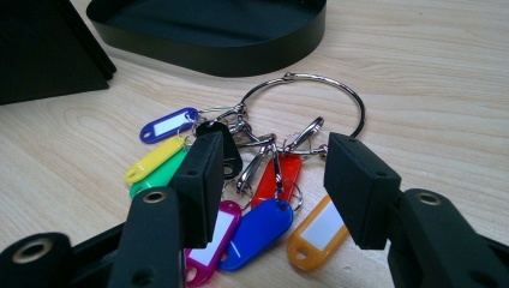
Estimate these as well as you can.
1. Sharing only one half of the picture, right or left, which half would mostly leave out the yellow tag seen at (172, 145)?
right
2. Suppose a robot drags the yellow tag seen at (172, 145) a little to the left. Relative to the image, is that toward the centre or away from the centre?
away from the centre
